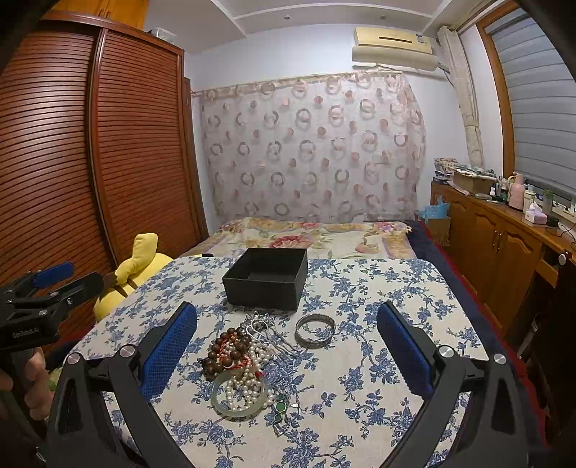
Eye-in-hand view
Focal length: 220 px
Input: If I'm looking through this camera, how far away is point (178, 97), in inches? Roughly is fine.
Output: 43in
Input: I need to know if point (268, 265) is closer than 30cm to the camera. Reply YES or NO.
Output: NO
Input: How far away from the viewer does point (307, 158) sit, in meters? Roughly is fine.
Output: 2.07m
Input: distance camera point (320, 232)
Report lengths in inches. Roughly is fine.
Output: 57in
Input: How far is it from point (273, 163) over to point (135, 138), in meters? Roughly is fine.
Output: 1.48m
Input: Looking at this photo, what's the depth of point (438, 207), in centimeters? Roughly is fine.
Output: 158cm
